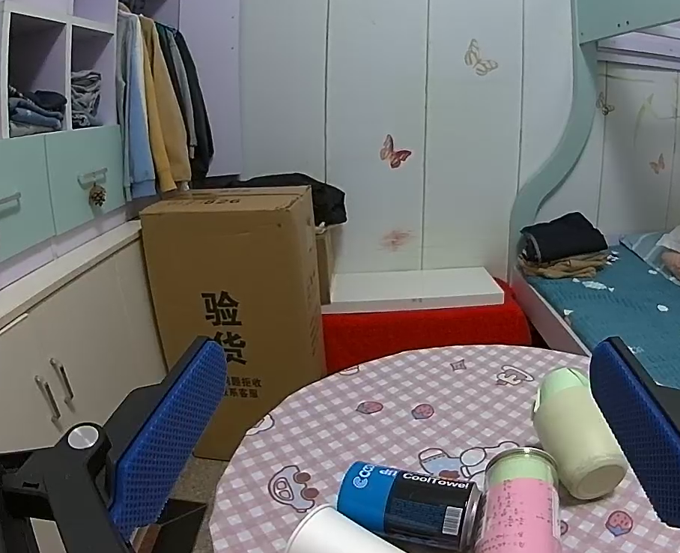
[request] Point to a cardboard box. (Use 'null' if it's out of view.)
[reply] (236, 298)
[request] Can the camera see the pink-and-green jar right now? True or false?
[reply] True.
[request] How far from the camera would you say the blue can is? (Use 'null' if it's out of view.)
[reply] 33.8 cm.
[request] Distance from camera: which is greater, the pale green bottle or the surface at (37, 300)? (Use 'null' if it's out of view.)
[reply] The surface at (37, 300).
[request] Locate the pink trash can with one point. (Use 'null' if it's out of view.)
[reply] null
